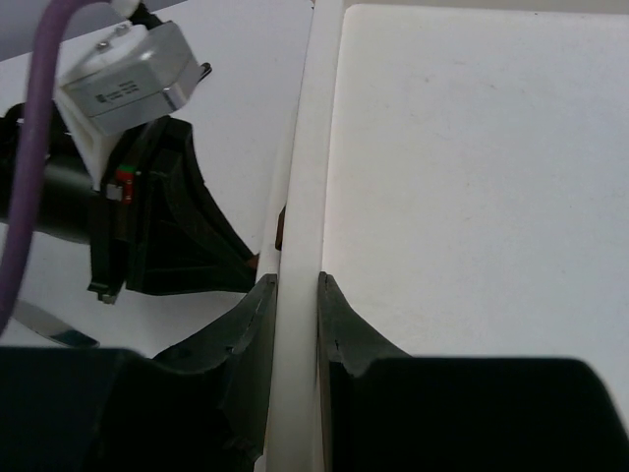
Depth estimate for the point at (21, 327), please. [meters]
About 0.381 m.
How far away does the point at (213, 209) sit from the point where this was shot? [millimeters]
Roughly 248 mm.
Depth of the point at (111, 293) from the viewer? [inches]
Depth: 8.9 in.
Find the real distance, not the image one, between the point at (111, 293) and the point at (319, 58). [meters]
Straight line: 0.177 m.
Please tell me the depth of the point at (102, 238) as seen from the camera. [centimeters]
Close to 20.4 cm.
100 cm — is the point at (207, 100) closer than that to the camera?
yes
